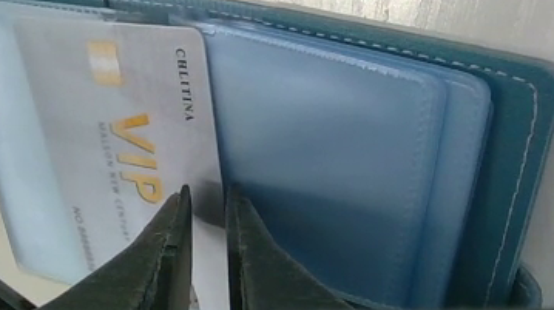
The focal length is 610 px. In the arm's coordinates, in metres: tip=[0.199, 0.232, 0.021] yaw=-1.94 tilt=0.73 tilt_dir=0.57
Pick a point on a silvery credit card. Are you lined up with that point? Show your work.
Silvery credit card: pixel (118, 90)
Where the gripper would land if lowered straight down: (210, 207)
Gap right in the image: about -0.023 m
Gap up in the image: about 0.028 m
Image right, in the arm's axes = (cos(yaw), sin(yaw)) = (cos(-1.94), sin(-1.94)) = (-0.361, -0.933)
Image up, in the arm's axes = (-sin(yaw), cos(yaw)) = (0.933, -0.361)
Move = gap right * image right + gap up * image up = -0.023 * (-0.361, -0.933) + 0.028 * (0.933, -0.361) = (0.034, 0.011) m
Goal = tip + move = (0.199, 0.232) + (0.034, 0.011) = (0.233, 0.243) m
Length of the move = sqrt(0.034^2 + 0.011^2) = 0.036 m
Lined up (within 0.02 m)? 0.036 >= 0.02, so no
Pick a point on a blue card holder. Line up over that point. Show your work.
Blue card holder: pixel (526, 87)
Where the gripper would land if lowered straight down: (210, 207)
Gap right in the image: about 0.063 m
Gap up in the image: about 0.045 m
Image right, in the arm's axes = (cos(yaw), sin(yaw)) = (cos(-1.94), sin(-1.94)) = (-0.361, -0.933)
Image up, in the arm's axes = (-sin(yaw), cos(yaw)) = (0.933, -0.361)
Move = gap right * image right + gap up * image up = 0.063 * (-0.361, -0.933) + 0.045 * (0.933, -0.361) = (0.019, -0.075) m
Goal = tip + move = (0.199, 0.232) + (0.019, -0.075) = (0.218, 0.157) m
Length of the move = sqrt(0.019^2 + (-0.075)^2) = 0.077 m
Lined up already (within 0.02 m)? 0.077 >= 0.02, so no
